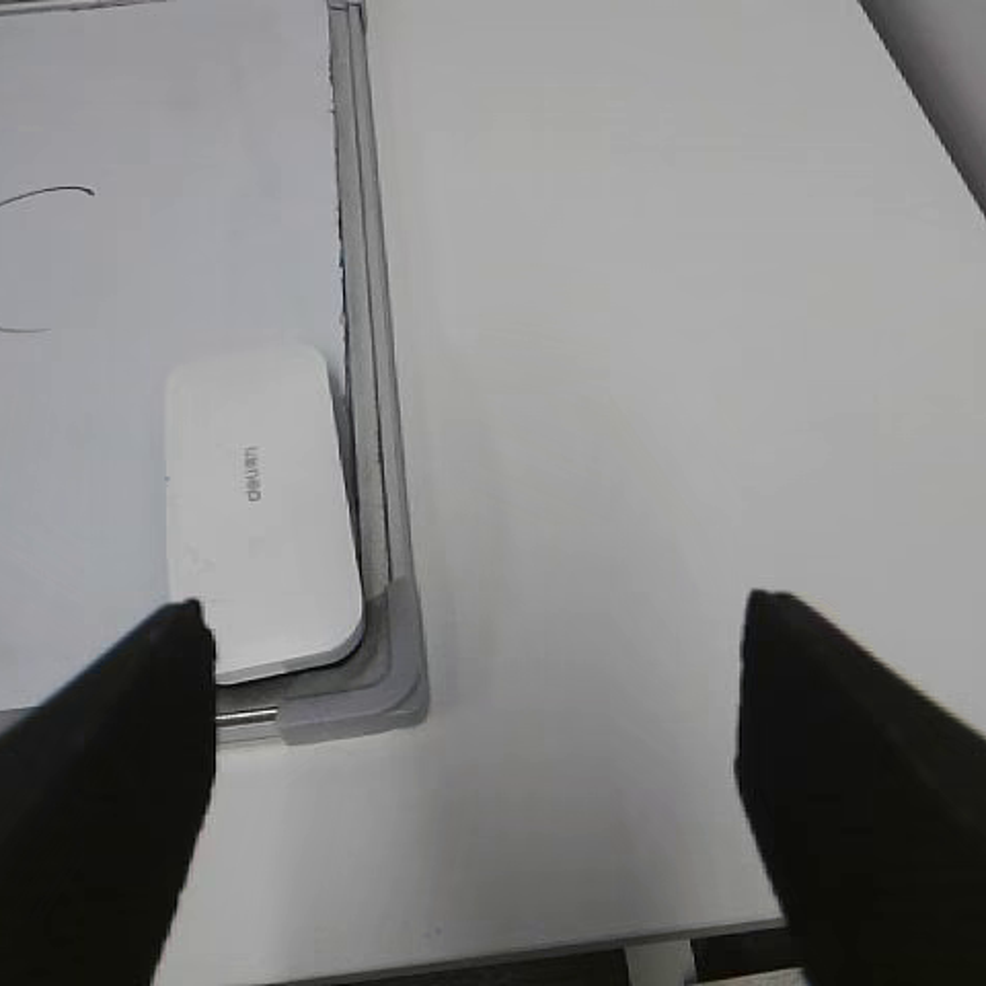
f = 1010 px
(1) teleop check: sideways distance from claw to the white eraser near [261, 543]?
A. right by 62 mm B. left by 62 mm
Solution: B
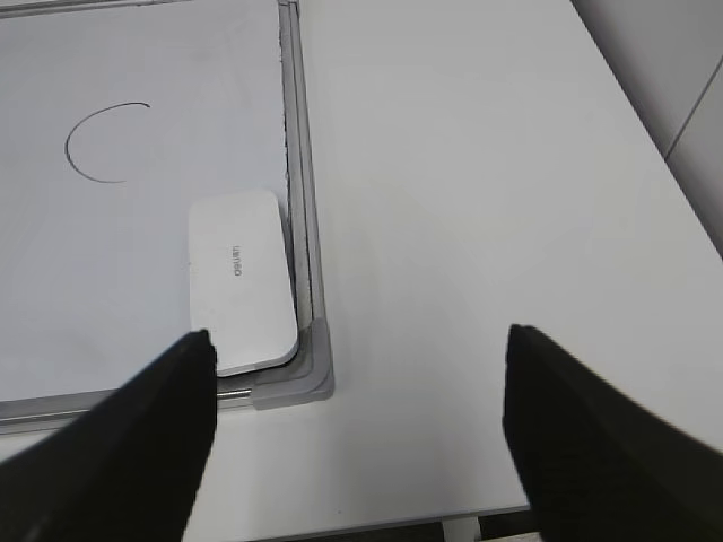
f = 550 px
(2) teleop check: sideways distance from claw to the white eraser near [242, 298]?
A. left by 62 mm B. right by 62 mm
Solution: A
